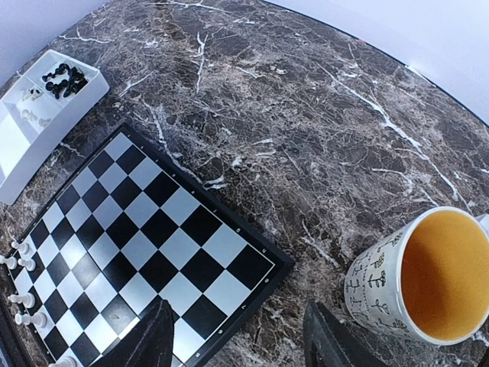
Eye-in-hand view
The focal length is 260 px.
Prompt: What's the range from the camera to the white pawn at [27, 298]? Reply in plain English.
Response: The range from the camera to the white pawn at [27, 298] is 8.8 in.

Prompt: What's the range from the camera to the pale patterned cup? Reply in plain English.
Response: The range from the camera to the pale patterned cup is 7.5 in.

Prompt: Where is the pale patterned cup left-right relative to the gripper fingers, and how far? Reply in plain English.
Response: The left/right displacement of the pale patterned cup relative to the tool tip is 6.6 in right.

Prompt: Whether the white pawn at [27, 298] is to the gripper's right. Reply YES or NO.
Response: NO

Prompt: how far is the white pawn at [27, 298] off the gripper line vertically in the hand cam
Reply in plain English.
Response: To bring the jaws onto the white pawn at [27, 298] vertically in the wrist view, the gripper should travel 5.3 in down.

